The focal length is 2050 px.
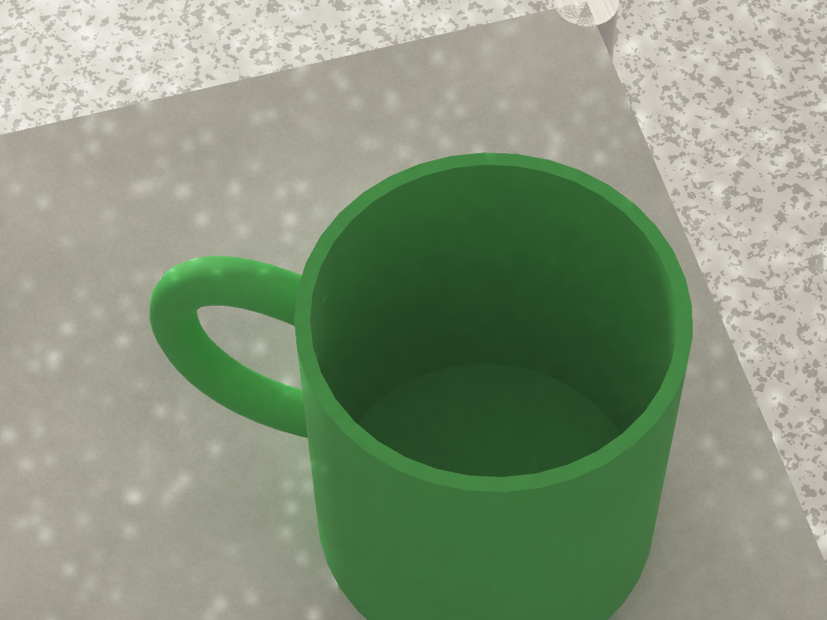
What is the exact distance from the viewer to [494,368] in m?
0.470

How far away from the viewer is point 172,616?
443mm

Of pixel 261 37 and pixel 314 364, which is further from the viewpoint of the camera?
pixel 261 37

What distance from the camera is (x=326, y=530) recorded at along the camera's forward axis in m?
0.431

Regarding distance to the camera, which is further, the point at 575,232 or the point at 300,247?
the point at 300,247

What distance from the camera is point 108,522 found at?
456 millimetres

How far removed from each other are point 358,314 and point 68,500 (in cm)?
8.4

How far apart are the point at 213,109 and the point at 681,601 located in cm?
17.3

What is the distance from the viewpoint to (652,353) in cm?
41.7

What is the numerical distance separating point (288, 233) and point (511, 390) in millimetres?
70

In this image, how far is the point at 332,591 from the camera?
0.446 m

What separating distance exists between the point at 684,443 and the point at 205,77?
917 millimetres

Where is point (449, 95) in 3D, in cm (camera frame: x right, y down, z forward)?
(0.9, -5.4, 51.7)

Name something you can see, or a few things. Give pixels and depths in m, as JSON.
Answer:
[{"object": "mug", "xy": [467, 377], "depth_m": 0.469}]

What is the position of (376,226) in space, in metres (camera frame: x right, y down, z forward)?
(-0.007, -0.017, 0.408)

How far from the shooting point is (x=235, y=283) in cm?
40.3

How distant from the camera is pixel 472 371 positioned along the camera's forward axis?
1.542 feet
